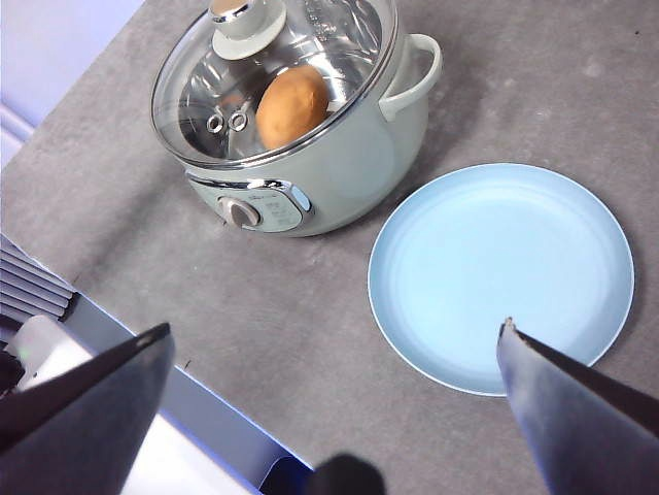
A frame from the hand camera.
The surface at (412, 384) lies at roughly 0.376 meters from the camera.
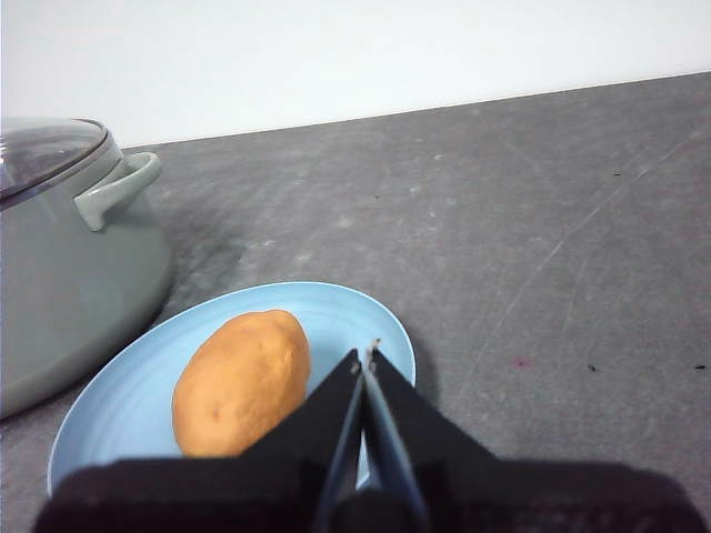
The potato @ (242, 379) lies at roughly 0.240 meters from the camera.
